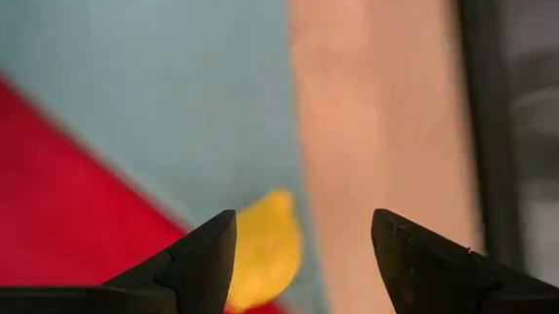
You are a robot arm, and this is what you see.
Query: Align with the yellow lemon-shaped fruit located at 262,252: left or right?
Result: left
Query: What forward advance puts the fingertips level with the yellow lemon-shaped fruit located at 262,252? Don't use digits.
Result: three centimetres
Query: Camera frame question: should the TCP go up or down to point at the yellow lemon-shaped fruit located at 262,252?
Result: down
